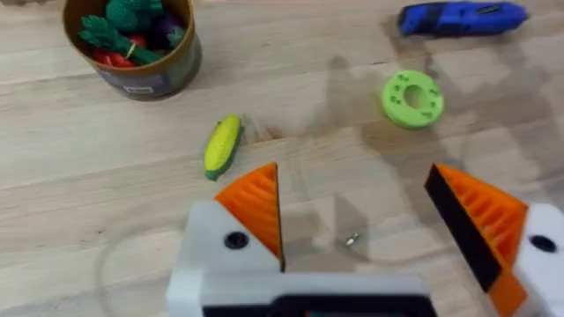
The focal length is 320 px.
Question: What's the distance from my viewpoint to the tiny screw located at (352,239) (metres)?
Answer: The tiny screw located at (352,239) sits about 0.426 metres away.

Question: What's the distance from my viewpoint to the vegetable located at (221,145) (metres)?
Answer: The vegetable located at (221,145) sits about 0.403 metres away.

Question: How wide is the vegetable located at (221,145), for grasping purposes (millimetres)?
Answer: Just about 36 millimetres.

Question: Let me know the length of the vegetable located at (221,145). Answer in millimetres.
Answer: 93 millimetres.

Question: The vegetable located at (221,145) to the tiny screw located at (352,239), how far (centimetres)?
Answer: Approximately 21.0 centimetres.

